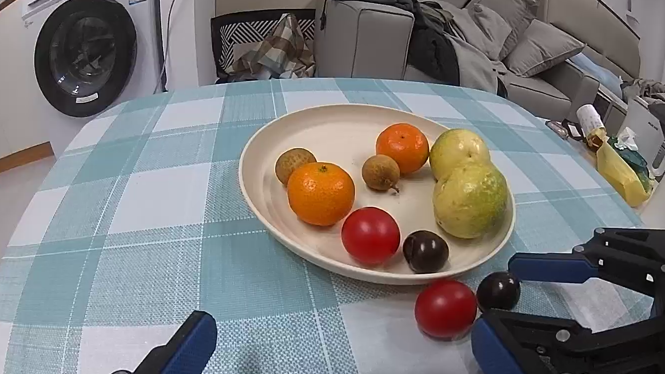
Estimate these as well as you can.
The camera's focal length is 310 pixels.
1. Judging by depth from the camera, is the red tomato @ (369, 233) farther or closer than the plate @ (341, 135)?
closer
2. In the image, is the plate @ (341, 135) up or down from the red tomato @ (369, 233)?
up
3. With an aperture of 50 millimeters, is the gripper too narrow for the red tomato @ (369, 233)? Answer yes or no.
No.
